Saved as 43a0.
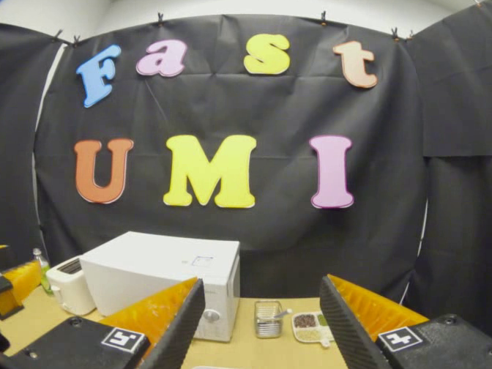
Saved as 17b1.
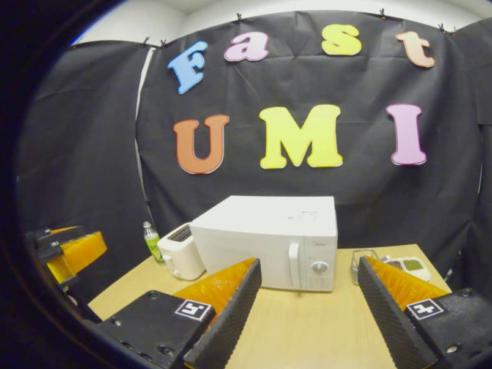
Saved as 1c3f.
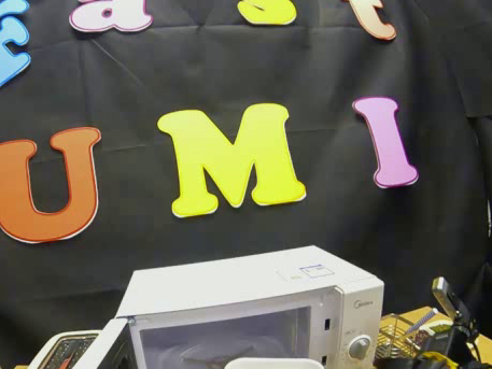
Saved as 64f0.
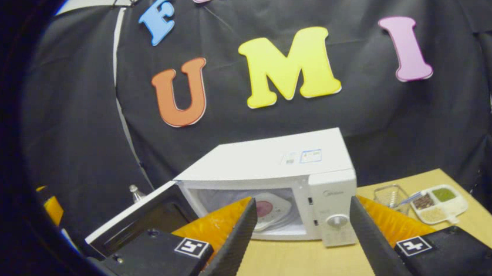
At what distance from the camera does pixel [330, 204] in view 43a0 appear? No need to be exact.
0.86 metres.
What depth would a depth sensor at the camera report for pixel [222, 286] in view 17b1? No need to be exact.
0.11 metres.
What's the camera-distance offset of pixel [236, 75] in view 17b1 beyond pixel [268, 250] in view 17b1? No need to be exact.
0.32 metres.
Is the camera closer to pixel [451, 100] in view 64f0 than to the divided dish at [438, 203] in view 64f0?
No.
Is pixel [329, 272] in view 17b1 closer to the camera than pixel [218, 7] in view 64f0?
Yes.
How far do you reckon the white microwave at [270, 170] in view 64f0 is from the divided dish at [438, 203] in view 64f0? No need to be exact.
0.48 metres.
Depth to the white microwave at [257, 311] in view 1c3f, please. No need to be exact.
0.43 metres.
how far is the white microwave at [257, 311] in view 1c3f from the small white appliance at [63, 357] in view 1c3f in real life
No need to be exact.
0.30 metres.
